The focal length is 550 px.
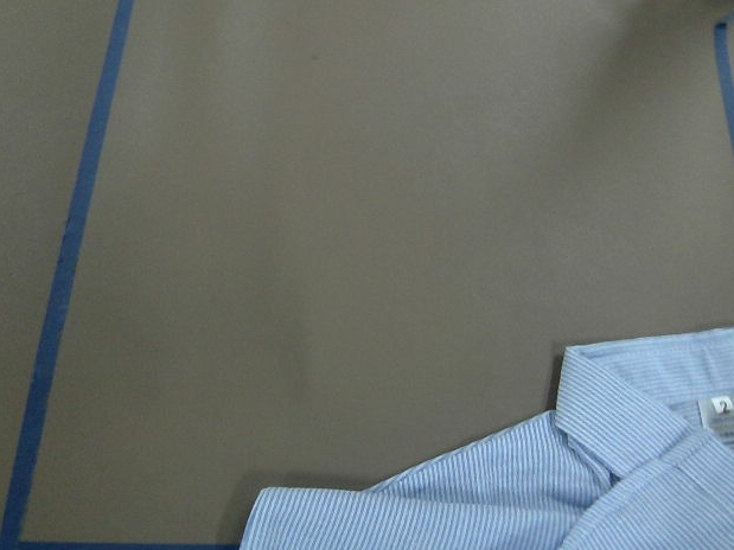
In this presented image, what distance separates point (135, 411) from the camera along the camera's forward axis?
0.863ft

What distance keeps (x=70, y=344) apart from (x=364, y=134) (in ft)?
0.63

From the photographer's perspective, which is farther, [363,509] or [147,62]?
[147,62]

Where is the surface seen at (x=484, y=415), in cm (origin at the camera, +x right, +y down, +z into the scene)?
(6.0, 7.1, 27.9)

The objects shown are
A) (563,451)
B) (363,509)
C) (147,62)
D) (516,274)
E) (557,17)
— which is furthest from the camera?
(557,17)

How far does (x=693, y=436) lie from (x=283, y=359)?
0.706ft

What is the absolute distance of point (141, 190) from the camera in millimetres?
299

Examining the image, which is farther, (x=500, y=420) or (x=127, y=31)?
(x=127, y=31)

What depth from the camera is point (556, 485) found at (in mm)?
272

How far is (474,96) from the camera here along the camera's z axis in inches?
13.39

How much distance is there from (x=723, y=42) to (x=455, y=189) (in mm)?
230

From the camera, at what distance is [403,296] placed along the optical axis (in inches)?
11.56

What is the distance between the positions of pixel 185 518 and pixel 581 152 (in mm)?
294

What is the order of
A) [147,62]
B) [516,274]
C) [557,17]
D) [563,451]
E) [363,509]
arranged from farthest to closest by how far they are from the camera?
1. [557,17]
2. [147,62]
3. [516,274]
4. [563,451]
5. [363,509]

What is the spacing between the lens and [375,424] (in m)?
0.27

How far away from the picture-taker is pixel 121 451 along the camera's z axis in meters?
0.26

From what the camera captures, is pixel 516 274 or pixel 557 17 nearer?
pixel 516 274

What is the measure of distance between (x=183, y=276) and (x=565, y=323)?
0.20m

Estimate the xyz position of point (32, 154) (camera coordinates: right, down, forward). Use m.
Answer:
(-0.182, -0.065, 0.300)

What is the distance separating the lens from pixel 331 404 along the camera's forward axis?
273 millimetres

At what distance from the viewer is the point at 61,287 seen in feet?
0.91

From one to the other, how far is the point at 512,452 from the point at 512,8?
0.28 m

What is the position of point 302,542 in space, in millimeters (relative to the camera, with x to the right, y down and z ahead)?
(-29, 121, 249)
